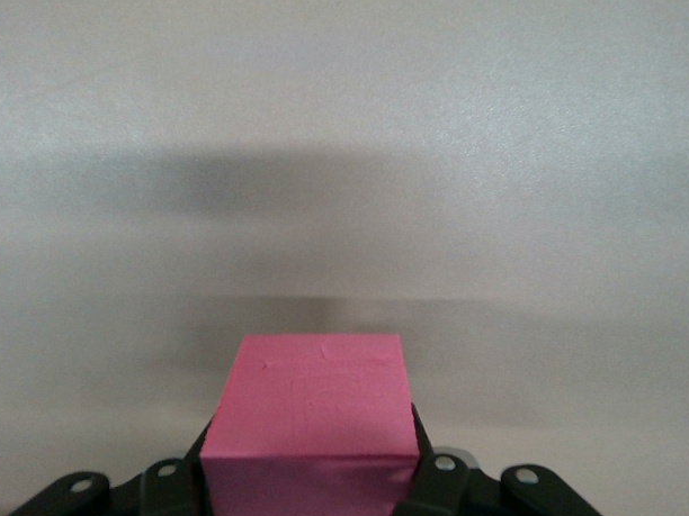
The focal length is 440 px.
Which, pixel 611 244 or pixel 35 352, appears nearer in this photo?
pixel 611 244

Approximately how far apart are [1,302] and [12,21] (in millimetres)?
147

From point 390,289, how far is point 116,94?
0.547ft

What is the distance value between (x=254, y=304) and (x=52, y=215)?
0.117m

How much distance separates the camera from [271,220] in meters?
0.222

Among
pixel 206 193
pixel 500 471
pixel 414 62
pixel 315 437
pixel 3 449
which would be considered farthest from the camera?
pixel 3 449

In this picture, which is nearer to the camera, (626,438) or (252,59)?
(252,59)

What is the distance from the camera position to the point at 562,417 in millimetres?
236

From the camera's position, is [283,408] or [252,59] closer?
[283,408]

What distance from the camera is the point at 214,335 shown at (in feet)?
0.786

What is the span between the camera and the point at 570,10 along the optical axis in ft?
0.624

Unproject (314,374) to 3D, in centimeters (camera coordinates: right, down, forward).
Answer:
(-1.0, 3.9, 14.7)

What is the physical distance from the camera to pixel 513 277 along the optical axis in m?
0.220

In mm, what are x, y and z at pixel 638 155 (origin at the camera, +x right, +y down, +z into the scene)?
(138, -48, 202)

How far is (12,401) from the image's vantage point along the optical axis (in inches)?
10.20

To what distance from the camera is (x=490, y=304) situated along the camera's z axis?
8.83 inches

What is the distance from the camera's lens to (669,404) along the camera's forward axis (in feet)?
0.755

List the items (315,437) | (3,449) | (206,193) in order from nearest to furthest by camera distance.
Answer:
(315,437) → (206,193) → (3,449)

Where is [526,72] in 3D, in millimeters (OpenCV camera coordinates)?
(83, -85, 197)

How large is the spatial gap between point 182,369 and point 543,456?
0.688 ft

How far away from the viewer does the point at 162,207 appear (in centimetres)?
22.4

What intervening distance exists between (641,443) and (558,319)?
0.292 ft
